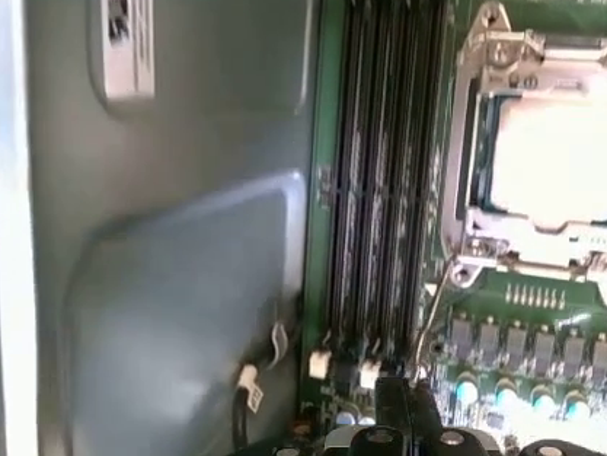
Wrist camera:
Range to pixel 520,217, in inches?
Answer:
~7.8 inches
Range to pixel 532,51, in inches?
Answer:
~7.4 inches
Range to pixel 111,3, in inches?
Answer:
~4.4 inches
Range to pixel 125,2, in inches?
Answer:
~4.6 inches
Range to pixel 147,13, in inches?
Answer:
~4.9 inches
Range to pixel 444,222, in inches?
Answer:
~8.4 inches
